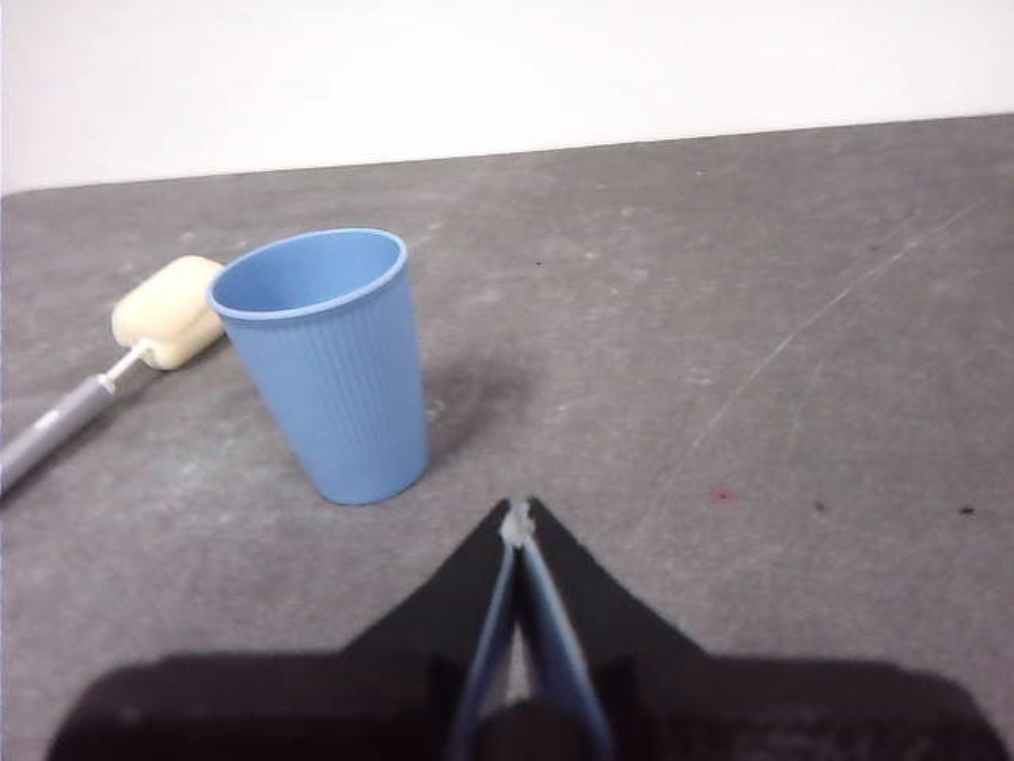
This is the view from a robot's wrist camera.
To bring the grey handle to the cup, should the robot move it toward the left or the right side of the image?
right
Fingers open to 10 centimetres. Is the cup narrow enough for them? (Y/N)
Y
